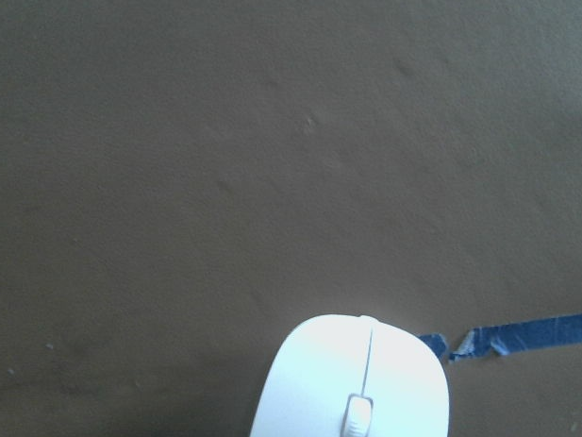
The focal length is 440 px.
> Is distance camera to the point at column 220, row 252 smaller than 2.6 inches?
nope
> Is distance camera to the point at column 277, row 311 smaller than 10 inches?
yep
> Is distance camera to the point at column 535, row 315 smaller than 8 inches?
yep
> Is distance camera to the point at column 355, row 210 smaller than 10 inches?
yep
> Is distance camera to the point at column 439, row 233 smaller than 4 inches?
nope
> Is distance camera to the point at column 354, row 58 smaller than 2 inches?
nope
